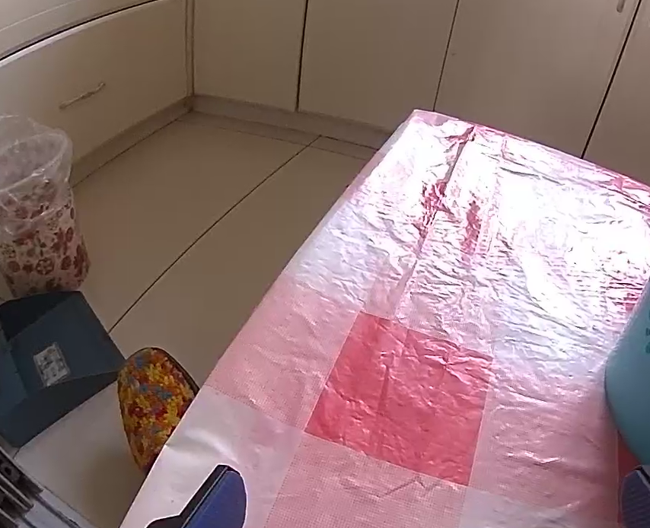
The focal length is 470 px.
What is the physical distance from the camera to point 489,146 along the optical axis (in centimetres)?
30.5

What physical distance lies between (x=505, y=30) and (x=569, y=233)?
857 mm

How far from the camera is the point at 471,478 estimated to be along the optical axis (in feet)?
0.43

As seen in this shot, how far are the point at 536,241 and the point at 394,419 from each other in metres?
0.14

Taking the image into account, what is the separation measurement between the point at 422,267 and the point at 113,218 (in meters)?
0.96

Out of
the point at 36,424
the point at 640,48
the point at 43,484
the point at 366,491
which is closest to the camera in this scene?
the point at 366,491

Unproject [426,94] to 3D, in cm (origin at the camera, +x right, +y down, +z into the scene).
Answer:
(22.6, -41.6, 107.0)

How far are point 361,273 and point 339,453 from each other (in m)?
0.08

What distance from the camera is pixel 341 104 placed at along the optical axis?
1.18 metres

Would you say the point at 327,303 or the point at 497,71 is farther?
the point at 497,71

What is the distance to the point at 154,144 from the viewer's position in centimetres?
125.3

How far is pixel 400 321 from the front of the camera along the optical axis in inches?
7.04

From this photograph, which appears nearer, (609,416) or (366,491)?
(366,491)

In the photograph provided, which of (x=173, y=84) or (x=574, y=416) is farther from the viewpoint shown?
(x=173, y=84)

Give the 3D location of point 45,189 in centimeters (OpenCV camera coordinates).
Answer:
(-46.1, -13.6, 66.2)

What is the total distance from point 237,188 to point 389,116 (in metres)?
0.41

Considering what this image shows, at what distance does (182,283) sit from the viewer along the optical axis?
84.5cm

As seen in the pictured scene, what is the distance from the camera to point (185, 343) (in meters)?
0.74

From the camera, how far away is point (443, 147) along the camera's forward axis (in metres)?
0.29

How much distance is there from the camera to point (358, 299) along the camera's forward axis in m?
0.19

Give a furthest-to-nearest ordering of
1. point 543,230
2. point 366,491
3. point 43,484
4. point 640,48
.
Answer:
point 640,48 > point 43,484 > point 543,230 > point 366,491

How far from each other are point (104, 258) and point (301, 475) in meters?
0.89

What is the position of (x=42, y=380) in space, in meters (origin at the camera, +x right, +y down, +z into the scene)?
(-0.467, 0.158, 0.643)
